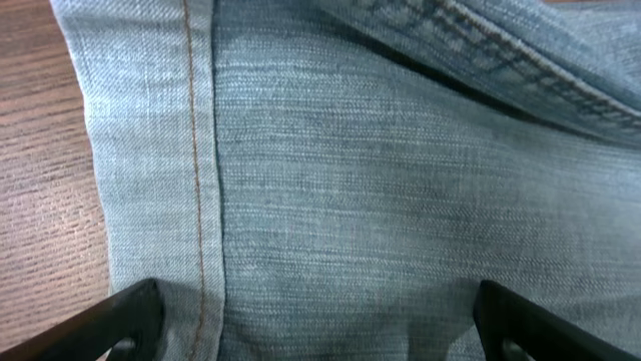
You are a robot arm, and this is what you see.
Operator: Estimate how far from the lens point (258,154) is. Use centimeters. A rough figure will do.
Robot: 11 cm
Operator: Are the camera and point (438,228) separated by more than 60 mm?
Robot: Yes
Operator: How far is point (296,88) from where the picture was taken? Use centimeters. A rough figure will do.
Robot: 11 cm
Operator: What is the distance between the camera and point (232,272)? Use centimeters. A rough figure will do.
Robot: 10 cm
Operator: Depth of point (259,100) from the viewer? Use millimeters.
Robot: 108 mm
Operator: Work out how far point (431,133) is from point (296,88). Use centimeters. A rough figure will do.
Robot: 5 cm
